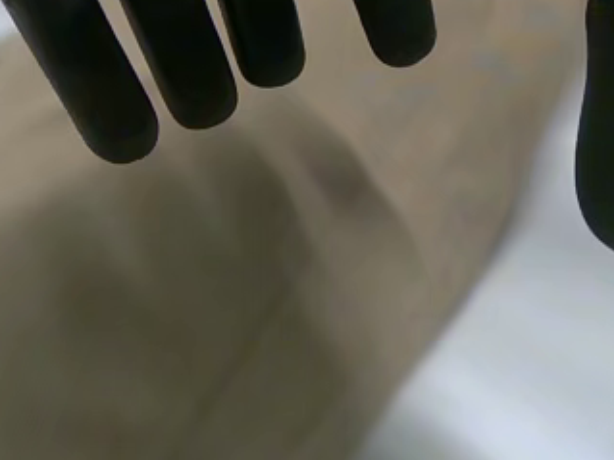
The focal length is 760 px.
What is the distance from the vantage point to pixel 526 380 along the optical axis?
0.624 feet

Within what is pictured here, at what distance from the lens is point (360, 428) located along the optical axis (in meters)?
0.192

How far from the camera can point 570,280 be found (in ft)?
0.700

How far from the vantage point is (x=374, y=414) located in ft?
0.636

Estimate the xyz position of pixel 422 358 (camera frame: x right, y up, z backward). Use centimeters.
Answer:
(3.1, -3.5, -20.4)

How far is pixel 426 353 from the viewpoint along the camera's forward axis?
0.205 m

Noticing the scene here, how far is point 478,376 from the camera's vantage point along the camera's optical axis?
19.5cm

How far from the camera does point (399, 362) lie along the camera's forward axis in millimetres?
205

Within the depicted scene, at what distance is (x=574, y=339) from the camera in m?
0.196

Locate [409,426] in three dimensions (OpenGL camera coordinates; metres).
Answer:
(0.025, -0.048, -0.188)

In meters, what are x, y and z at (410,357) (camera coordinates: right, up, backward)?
(0.028, -0.034, -0.205)

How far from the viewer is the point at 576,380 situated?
186 mm
